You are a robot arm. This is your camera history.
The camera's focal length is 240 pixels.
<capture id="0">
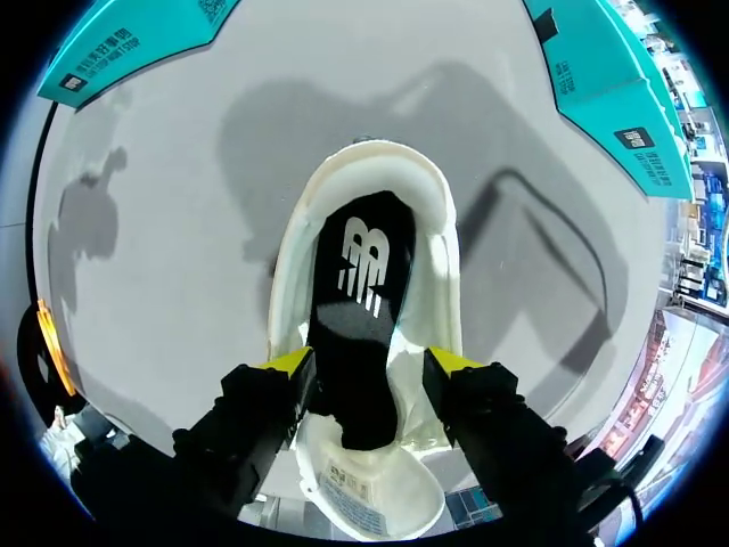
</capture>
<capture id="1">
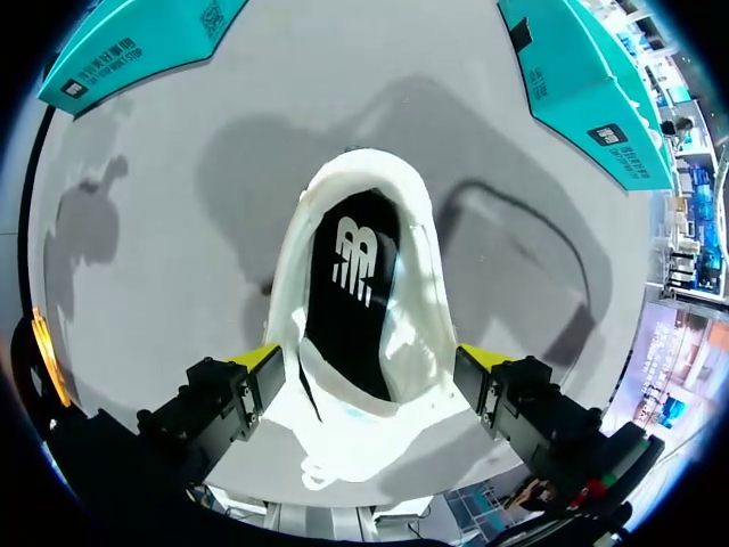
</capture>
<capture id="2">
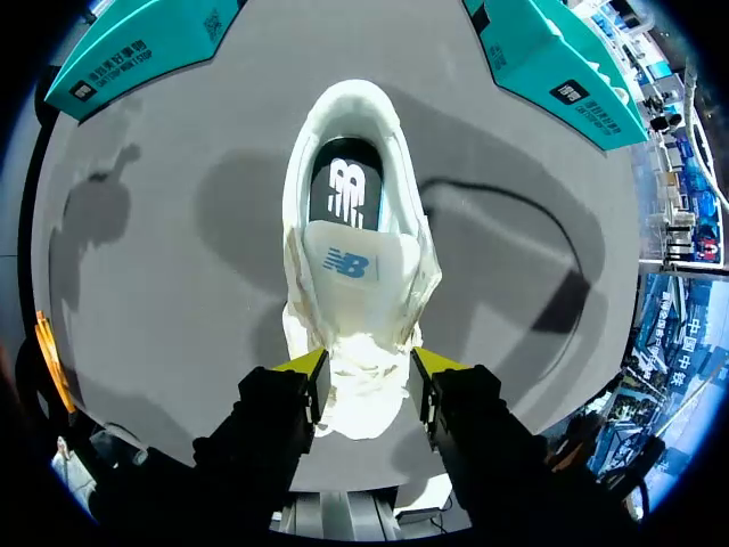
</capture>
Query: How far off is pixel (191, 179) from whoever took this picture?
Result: The camera is 19.5 cm from pixel (191, 179).
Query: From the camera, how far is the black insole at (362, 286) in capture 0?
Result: It's roughly 13.8 cm from the lens.
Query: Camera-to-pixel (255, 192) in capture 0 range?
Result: Its depth is about 16.7 cm.
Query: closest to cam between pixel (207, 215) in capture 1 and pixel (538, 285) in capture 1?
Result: pixel (207, 215) in capture 1
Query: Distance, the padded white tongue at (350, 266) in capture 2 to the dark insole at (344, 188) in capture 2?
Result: I get 8.2 cm.
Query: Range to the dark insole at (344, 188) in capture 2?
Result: It's roughly 18.4 cm from the lens.
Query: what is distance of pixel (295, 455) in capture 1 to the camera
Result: Looks like 21.3 cm.
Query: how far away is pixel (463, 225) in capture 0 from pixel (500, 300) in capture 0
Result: 8.3 cm or so.
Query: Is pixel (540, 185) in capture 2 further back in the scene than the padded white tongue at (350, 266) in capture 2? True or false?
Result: True
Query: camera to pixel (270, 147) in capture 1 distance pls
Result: Approximately 18.1 cm.
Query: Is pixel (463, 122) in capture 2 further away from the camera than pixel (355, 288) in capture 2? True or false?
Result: True
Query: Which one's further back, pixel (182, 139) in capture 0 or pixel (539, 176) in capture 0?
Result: Pixel (539, 176) in capture 0 is the farther one.
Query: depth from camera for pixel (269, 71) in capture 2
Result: Approximately 19.9 cm.
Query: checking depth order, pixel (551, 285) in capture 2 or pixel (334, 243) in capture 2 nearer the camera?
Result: That would be pixel (334, 243) in capture 2.
